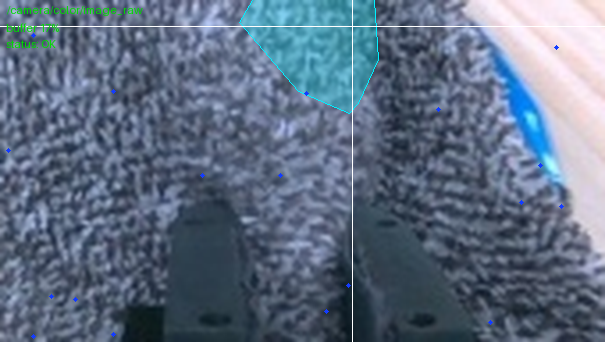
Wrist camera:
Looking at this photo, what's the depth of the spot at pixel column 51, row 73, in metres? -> 0.098 m
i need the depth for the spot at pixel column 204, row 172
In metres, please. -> 0.098 m
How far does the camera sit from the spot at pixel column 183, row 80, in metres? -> 0.101 m
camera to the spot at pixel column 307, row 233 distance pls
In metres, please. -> 0.097 m
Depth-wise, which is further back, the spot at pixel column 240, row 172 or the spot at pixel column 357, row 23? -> the spot at pixel column 357, row 23
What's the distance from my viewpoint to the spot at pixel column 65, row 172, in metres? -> 0.094 m
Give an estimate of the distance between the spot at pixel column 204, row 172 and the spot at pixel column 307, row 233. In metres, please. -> 0.015 m
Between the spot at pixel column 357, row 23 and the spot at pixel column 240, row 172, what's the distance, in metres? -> 0.037 m
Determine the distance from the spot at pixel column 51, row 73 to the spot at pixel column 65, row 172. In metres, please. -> 0.014 m
